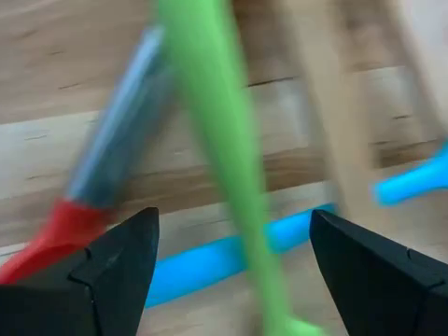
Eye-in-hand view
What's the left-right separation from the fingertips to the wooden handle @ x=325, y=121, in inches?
Right 1.6 in.
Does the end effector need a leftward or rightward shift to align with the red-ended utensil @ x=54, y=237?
Left.
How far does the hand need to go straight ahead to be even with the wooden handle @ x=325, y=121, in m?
0.030 m.
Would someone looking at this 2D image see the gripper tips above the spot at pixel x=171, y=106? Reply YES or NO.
NO.
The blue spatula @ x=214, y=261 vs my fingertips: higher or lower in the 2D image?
Lower.
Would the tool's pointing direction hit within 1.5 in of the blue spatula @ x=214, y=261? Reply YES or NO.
YES.
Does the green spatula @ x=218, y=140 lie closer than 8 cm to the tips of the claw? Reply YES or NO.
YES.
